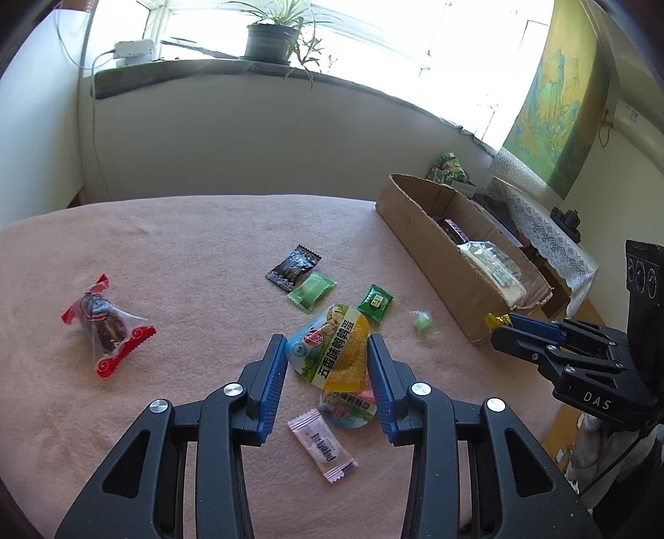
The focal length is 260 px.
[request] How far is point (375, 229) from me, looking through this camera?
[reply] 0.339 m.
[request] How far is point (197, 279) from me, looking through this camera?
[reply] 0.204 m.
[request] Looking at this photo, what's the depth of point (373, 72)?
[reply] 1.145 m.
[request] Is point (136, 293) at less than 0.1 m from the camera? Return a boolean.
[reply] False
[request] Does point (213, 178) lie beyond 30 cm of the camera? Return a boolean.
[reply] True
